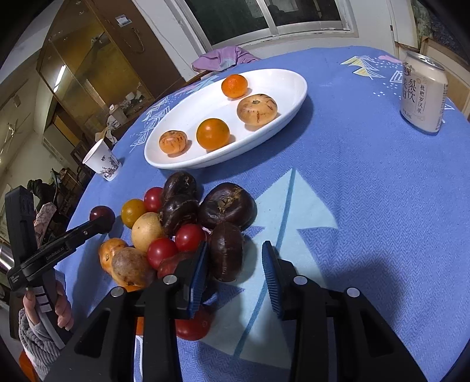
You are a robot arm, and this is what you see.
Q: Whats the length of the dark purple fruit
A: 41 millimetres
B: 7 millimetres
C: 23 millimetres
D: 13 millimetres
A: A
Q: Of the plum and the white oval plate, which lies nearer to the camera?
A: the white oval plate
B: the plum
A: B
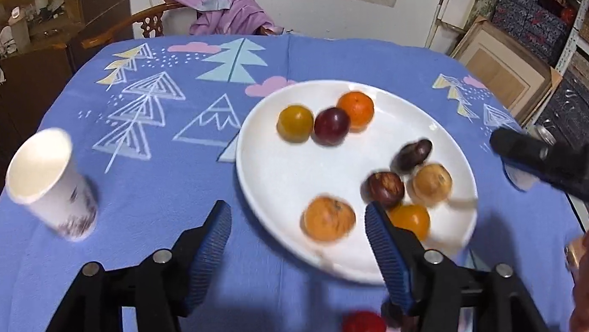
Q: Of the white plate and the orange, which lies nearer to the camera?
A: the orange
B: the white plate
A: B
